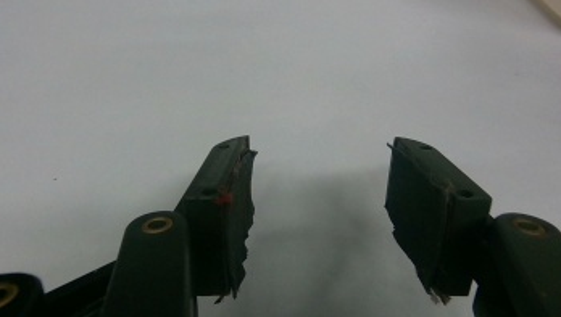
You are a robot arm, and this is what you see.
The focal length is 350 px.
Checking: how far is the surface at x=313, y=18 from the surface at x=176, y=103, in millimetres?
89 millimetres
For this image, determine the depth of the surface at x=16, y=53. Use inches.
6.9 inches
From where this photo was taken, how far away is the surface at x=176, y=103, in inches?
6.1 inches
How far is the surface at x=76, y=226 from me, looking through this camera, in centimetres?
12.5 centimetres
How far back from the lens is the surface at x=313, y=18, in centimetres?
19.0 centimetres
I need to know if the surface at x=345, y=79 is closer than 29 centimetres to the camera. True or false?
True
